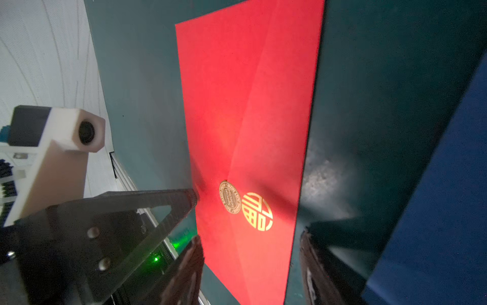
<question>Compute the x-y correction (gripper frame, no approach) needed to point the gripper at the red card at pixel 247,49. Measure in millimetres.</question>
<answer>1 mm to the left / 92 mm up</answer>
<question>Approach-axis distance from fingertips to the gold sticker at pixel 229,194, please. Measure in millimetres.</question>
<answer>40 mm</answer>
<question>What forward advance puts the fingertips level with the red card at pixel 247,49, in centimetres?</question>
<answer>3.8 cm</answer>
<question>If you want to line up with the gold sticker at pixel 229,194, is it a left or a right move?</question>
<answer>left</answer>
